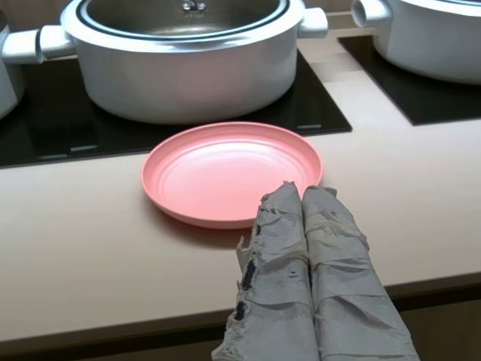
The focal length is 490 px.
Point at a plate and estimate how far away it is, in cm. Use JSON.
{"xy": [229, 171], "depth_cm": 56.1}
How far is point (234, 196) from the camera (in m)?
0.524
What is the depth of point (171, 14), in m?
0.764
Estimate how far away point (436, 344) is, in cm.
49.2
